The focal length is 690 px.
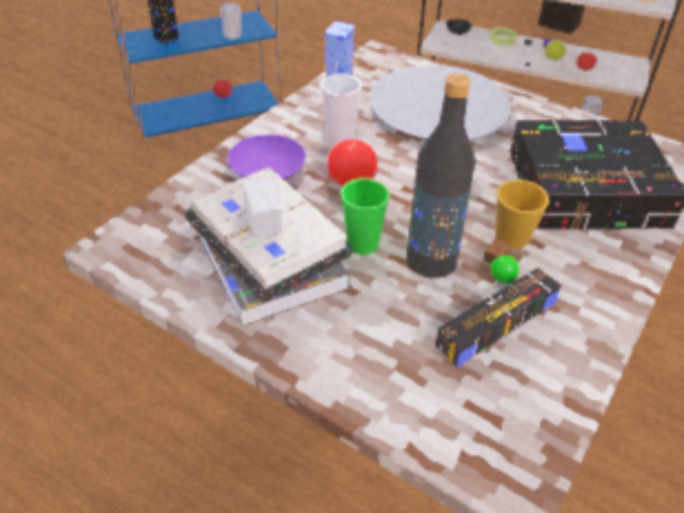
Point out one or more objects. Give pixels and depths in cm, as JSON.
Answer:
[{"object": "cup", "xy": [518, 223], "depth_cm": 98.8}, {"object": "box", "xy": [263, 207], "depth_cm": 91.5}, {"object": "bowl", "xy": [267, 156], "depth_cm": 118.3}, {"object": "bottle", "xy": [443, 187], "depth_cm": 87.2}]

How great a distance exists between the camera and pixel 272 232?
941mm

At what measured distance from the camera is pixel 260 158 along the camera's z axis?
1.178 meters

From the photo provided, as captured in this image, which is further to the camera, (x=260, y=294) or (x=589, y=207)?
(x=589, y=207)

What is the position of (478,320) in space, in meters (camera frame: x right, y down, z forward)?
(0.174, 0.081, 0.883)

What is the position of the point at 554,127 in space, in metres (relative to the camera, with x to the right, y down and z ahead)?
(0.357, -0.217, 1.147)

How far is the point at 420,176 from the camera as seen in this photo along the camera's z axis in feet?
2.899

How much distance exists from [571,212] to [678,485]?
0.981 metres

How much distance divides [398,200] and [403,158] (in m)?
0.116

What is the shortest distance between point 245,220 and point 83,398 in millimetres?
1079

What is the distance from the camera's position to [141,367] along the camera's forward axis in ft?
6.160

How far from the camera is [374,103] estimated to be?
4.202ft

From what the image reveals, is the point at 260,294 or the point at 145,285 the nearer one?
the point at 260,294

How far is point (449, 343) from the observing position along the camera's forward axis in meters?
0.867

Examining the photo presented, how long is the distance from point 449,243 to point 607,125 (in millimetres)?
422

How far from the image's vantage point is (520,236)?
3.313 feet

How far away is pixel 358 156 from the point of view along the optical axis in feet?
3.538
